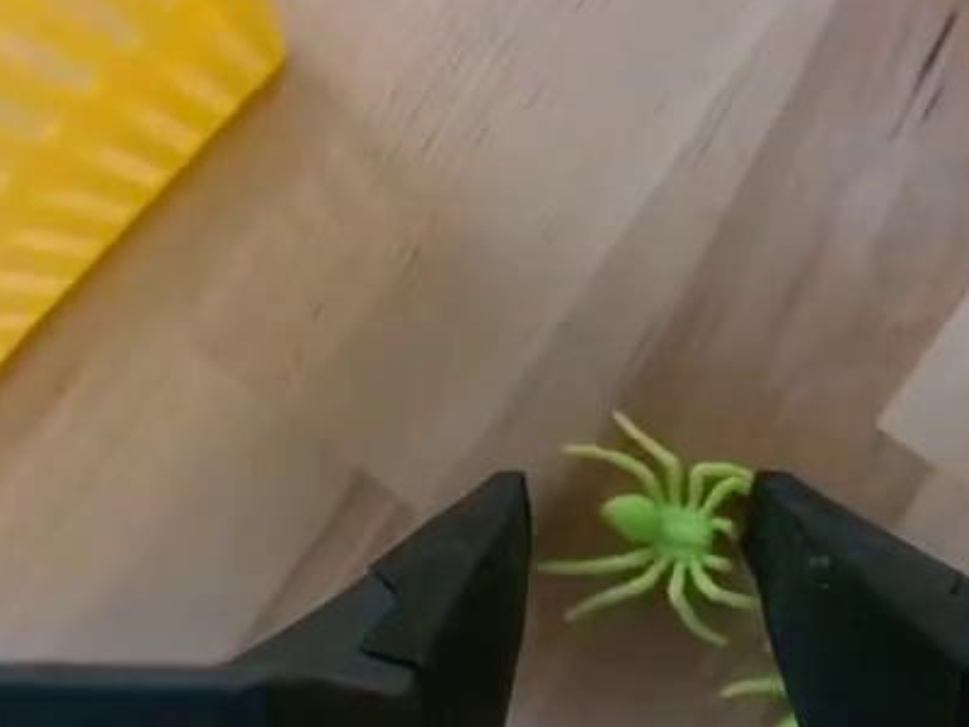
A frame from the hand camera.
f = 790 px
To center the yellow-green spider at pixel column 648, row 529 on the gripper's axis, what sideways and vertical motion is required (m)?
0.001 m to the left, then 0.001 m down
